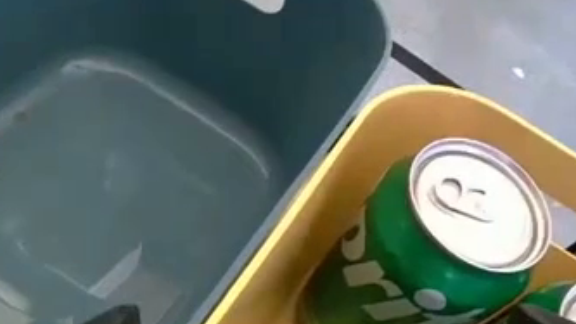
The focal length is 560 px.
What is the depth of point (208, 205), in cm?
31.3
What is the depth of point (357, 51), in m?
0.26
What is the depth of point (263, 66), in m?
0.30
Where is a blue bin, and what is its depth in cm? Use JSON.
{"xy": [25, 165], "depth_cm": 29.5}
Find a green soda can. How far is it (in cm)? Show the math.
Position in the image: (436, 257)
Edge pixels: (358, 219), (490, 314)
Apparent span = √((490 − 358)² + (314 − 219)²) = 163 px
Real span ≈ 5.9 cm
Depth = focal length × real span ÷ apparent span = 560 × 5.9 ÷ 163 = 20.3 cm
